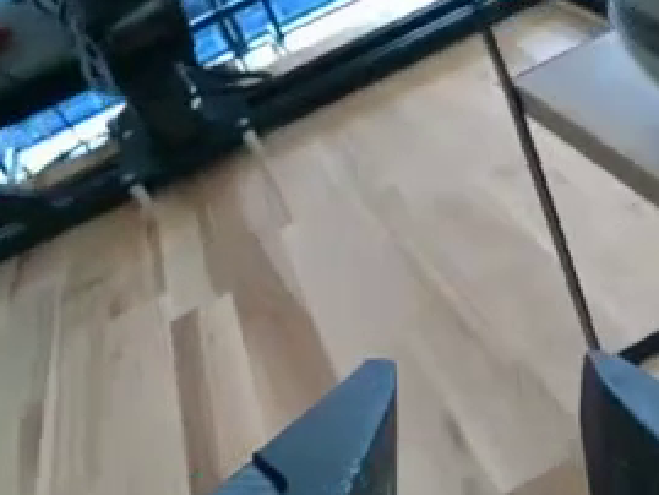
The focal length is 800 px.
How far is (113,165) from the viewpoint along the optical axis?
0.759 meters

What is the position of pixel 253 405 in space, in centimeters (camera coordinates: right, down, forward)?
(-4.0, 8.6, 43.7)

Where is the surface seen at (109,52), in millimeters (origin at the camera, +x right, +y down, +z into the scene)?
(-173, -155, 652)

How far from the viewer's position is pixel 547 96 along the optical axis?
0.269 meters

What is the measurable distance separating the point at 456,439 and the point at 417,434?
0.068 ft

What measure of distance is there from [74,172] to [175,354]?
1.252 ft

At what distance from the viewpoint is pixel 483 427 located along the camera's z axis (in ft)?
1.176

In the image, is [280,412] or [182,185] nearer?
[280,412]

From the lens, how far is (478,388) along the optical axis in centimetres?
37.9

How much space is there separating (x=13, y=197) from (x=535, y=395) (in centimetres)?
52.5

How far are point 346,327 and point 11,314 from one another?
31.3 centimetres

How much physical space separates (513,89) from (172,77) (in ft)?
1.519

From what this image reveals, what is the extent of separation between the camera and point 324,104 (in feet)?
2.412

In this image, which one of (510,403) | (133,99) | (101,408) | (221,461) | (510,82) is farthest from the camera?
(133,99)

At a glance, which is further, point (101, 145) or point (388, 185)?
point (101, 145)

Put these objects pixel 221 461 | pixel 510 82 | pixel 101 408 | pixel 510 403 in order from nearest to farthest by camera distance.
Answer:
pixel 510 82 → pixel 510 403 → pixel 221 461 → pixel 101 408

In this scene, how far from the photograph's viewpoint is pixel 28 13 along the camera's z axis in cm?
115.5

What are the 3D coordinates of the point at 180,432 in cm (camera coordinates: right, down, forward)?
(-8.0, 10.1, 44.5)

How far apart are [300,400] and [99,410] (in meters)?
0.140

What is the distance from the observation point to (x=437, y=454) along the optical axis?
357 mm

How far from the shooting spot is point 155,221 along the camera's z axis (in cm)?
67.3

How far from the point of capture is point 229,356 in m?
0.483

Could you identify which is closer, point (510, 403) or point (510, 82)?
point (510, 82)
